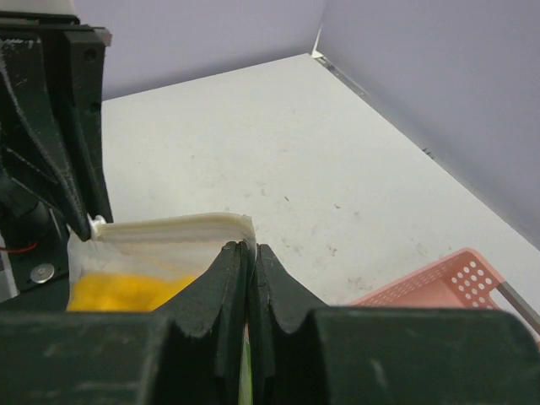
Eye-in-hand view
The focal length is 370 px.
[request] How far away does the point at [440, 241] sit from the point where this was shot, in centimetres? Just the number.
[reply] 65.6
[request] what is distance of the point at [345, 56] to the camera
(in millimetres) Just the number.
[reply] 955
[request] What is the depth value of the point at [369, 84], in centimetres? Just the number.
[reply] 92.2
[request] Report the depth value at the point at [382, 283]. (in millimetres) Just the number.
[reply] 582
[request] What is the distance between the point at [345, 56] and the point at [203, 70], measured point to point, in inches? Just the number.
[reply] 14.6
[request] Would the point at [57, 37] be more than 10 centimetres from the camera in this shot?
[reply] yes
